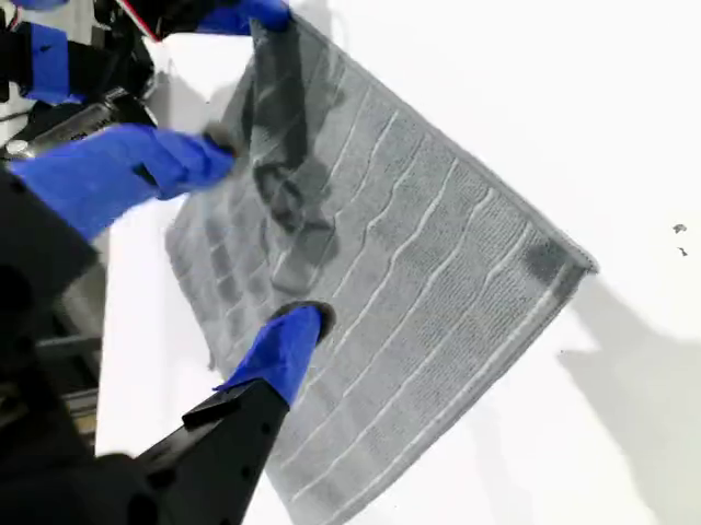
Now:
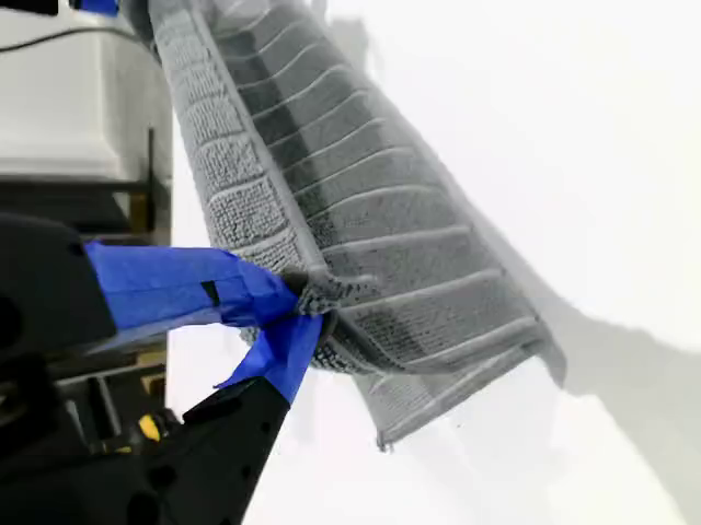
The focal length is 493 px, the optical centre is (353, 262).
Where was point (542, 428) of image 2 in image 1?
[458, 501]
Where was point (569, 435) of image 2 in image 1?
[478, 507]
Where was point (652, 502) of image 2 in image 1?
out of view
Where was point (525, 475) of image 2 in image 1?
out of view
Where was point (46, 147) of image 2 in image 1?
out of view
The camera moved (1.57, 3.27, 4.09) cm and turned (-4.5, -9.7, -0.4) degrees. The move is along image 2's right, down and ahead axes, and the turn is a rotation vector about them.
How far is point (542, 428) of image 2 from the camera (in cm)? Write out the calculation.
In image 1: (458, 501)
Lens distortion: small
Without the rotation = (458, 501) rotated by (4.5, 9.7, 0.4) degrees = (542, 467)
Parallax in y = 467 - 428 = 39 px
Pixels from centre = 467 - 262 = 205 px
Depth = (focal length * move down - pixels from centre * move ahead) / parallax = (493 * 3.27 - 205 * 4.09) / 39 = (1612.11 - 838.45) / 39 = 773.66 / 39 = 19.8 cm
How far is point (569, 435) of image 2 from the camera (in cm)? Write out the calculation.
In image 1: (478, 507)
Lens distortion: small
Without the rotation = (478, 507) rotated by (4.5, 9.7, 0.4) degrees = (564, 474)
Parallax in y = 474 - 435 = 39 px
Pixels from centre = 474 - 262 = 212 px
Depth = (focal length * move down - pixels from centre * move ahead) / parallax = (493 * 3.27 - 212 * 4.09) / 39 = (1612.11 - 867.08) / 39 = 745.03 / 39 = 19.1 cm
